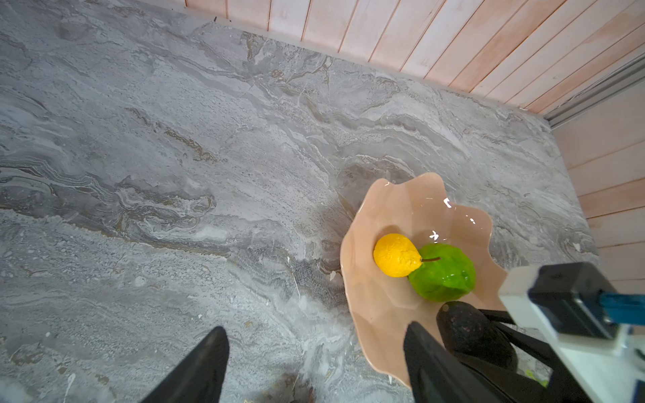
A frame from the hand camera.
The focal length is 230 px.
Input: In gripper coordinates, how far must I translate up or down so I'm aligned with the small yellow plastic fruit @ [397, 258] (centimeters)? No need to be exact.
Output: The gripper should go 9 cm down.
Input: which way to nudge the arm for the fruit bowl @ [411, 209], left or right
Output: Should be right.
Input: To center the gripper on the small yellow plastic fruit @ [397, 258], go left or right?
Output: My answer: right.
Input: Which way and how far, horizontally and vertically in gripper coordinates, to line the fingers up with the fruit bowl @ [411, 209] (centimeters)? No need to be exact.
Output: You'd move 14 cm right and 6 cm down.
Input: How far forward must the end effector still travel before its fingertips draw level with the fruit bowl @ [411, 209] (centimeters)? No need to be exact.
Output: Estimated 22 cm.
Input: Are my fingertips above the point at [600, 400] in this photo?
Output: Yes.
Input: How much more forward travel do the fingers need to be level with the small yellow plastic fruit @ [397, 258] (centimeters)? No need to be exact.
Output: 16 cm ahead.
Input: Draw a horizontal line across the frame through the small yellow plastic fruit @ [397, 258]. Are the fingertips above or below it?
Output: In the frame, the fingertips are below the small yellow plastic fruit @ [397, 258].
